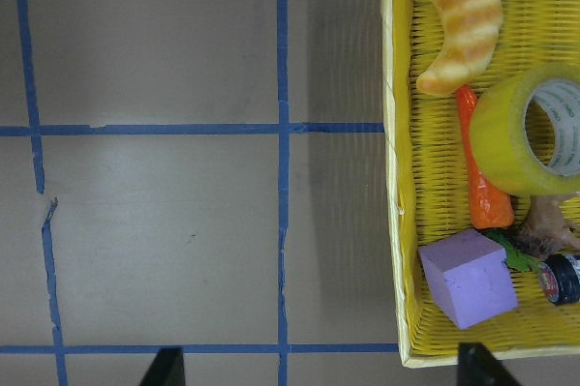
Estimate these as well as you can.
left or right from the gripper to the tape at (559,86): Right
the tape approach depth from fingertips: 23.5 cm
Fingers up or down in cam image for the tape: Up
